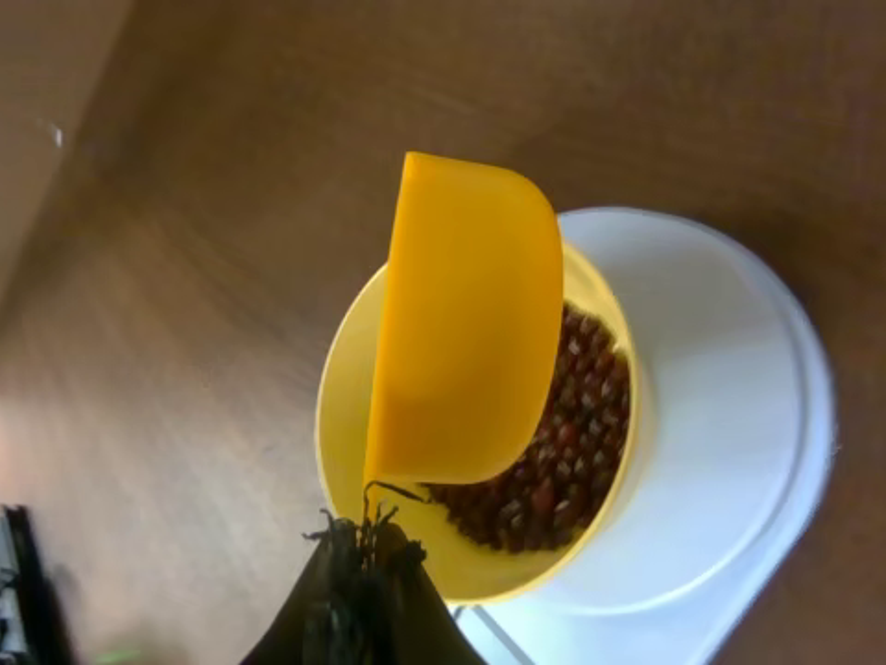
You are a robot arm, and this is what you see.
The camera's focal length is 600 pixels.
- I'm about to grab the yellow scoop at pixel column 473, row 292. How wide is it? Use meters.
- Something like 0.035 m.
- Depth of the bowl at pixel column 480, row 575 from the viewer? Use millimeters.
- Estimated at 188 mm.
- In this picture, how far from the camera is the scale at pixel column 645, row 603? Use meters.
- The scale at pixel column 645, row 603 sits about 0.183 m away.
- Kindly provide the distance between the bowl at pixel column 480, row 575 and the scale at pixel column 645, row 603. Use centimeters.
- It comes to 5.0 cm.
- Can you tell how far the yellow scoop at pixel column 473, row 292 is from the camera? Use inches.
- Approximately 4.5 in.
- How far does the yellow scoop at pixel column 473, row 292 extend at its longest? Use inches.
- My estimate is 2.5 in.
